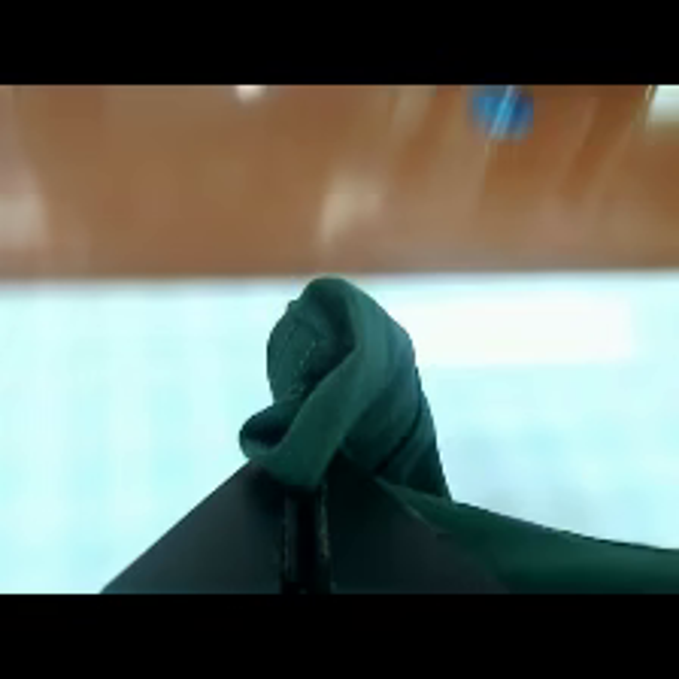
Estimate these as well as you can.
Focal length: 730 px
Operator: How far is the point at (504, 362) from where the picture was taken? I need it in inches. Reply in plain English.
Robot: The point at (504, 362) sits 32.1 in from the camera.
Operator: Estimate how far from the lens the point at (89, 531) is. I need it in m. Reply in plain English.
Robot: The distance between the lens and the point at (89, 531) is 0.629 m.
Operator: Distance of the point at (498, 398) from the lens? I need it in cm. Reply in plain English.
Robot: The z-distance from the camera to the point at (498, 398) is 78.7 cm.
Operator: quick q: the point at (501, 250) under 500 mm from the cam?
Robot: No.
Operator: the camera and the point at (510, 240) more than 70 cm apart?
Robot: Yes.
